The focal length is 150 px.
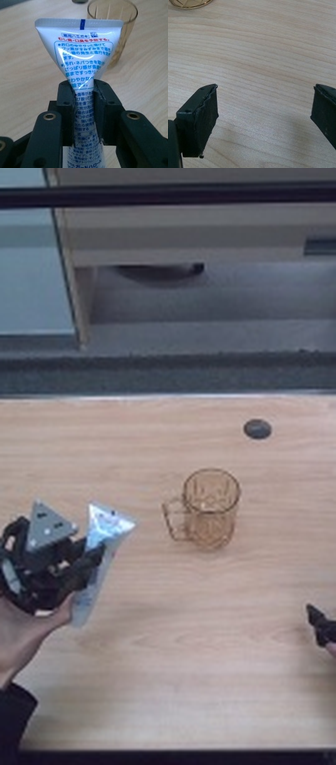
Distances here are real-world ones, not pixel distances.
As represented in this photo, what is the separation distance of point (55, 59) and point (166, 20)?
402mm

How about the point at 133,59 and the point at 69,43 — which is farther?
the point at 133,59

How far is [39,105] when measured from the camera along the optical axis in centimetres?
25.0

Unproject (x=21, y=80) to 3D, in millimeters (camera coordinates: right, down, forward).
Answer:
(-118, -6, 274)

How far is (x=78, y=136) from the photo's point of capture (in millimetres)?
97

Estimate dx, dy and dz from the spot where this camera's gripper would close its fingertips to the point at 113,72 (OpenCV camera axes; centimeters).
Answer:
(5.8, -3.0, 18.5)

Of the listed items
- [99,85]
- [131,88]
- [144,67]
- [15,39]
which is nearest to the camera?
[99,85]

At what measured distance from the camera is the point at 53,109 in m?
0.081

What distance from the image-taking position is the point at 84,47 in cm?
10.6

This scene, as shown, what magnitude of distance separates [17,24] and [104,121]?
37.8cm

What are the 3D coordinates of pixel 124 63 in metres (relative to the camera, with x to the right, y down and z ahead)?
(0.079, -0.041, 0.315)

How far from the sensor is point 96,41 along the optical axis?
0.360ft

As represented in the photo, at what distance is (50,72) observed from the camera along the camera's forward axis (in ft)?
0.949

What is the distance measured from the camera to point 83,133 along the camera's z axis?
97 millimetres

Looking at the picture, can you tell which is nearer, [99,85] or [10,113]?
[99,85]

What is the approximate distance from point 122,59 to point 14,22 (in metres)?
0.281

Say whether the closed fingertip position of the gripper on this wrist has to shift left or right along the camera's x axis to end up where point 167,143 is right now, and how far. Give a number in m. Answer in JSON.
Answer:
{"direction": "right", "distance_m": 0.033}

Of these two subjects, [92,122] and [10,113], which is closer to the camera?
[92,122]

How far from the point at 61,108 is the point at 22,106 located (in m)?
0.195

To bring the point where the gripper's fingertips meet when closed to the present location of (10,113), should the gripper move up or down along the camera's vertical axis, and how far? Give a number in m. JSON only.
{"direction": "down", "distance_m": 0.040}

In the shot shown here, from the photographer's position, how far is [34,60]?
0.998 ft

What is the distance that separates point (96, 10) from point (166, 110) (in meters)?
0.203

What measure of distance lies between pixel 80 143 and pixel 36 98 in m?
0.178

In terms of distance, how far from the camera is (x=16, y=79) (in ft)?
0.902

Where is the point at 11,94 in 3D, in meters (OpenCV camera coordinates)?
(-0.129, 0.018, 0.257)

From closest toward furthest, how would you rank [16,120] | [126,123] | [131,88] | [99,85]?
[126,123]
[99,85]
[16,120]
[131,88]

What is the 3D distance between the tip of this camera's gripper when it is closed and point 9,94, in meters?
0.193
